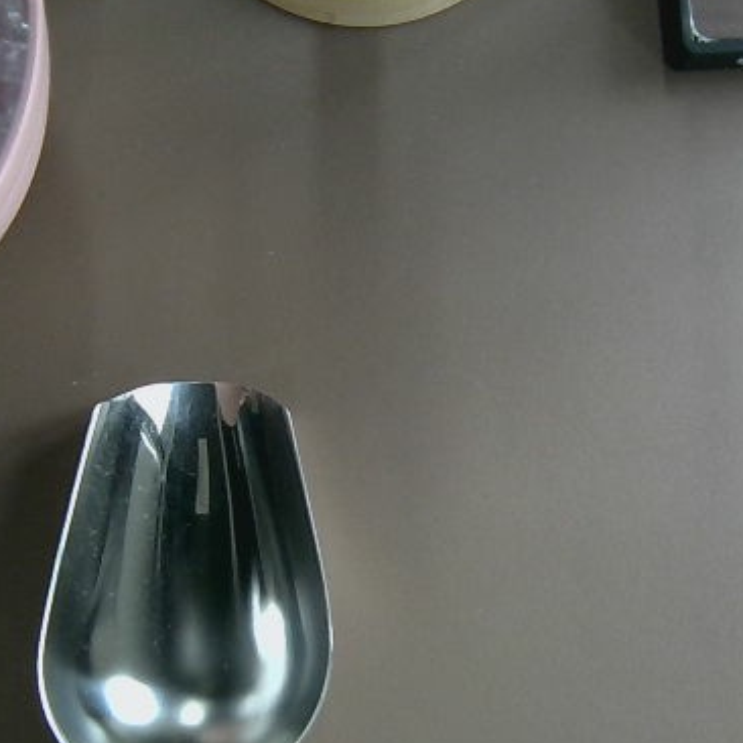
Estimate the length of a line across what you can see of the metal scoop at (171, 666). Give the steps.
True span ≈ 9.7 cm
Edge pixels: (39, 666), (327, 666)
Apparent span = 327 - 39 = 288 px
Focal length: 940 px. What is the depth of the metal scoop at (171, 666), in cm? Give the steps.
Depth = focal length × true span / apparent span = 940 × 9.7 / 288 = 31.7 cm
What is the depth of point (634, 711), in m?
0.37
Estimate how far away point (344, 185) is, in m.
0.37
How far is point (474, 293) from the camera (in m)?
0.37
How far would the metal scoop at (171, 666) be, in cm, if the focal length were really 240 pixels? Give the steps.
Depth = focal length × true span / apparent span = 240 × 9.7 / 288 = 8.1 cm
